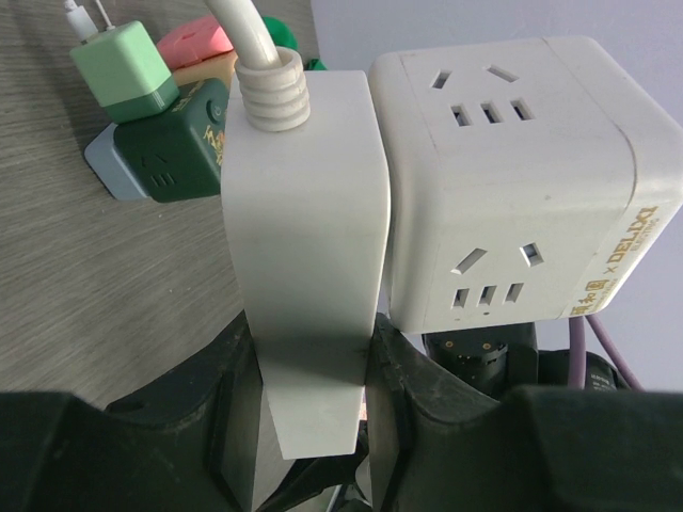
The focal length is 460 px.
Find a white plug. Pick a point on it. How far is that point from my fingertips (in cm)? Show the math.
Where the fingertips would meet: pixel (311, 314), depth ≈ 14.9 cm
White plug: pixel (543, 162), depth ≈ 8.7 cm
Forward = object depth − fingertip depth = 8.7 − 14.9 = -6.2 cm
Right of the fingertips ≈ 4.5 cm
Down from the fingertips ≈ -3.6 cm
Straight-line distance = √(forward² + right² + down²) = √((-6.2)² + 4.5² + (-3.6)²) = 8.5 cm
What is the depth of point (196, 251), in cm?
38.5
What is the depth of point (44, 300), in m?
0.256
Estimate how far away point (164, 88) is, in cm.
25.6
